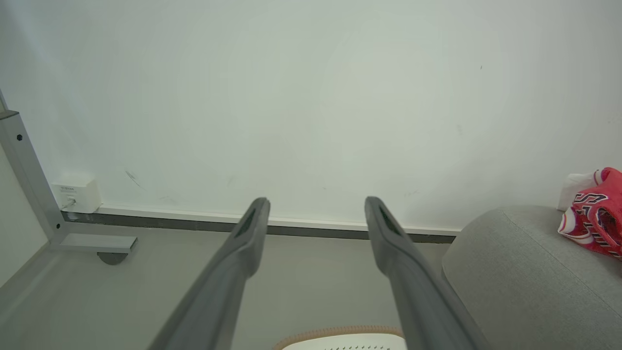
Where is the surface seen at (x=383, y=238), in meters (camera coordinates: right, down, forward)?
(0.025, 0.019, 0.084)

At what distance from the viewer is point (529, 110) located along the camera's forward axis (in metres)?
0.651

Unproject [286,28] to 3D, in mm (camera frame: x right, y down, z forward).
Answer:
(-55, -337, 499)

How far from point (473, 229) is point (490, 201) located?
353mm

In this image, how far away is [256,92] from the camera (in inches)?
22.00

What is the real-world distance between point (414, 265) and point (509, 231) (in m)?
0.574

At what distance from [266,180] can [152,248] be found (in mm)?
382

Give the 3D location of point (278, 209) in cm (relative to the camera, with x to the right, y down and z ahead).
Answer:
(-10.7, 7.7, 74.7)

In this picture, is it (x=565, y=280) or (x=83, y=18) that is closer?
(x=565, y=280)

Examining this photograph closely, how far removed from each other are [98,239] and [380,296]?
2.464 feet

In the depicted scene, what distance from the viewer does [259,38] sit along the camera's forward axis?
0.503m

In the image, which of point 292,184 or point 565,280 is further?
point 292,184

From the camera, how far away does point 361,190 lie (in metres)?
0.742

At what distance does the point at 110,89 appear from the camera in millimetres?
520

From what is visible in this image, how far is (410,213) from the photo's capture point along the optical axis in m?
0.815

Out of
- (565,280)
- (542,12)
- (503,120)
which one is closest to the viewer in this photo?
(565,280)

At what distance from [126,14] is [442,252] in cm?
110.9

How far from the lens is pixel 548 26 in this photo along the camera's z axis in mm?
537

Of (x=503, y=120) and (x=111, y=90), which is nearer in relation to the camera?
(x=111, y=90)

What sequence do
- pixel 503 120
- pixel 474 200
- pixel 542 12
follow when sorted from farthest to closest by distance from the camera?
pixel 474 200 → pixel 503 120 → pixel 542 12

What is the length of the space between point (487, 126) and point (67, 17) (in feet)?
3.418

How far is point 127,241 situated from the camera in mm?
572

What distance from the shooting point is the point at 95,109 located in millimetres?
536
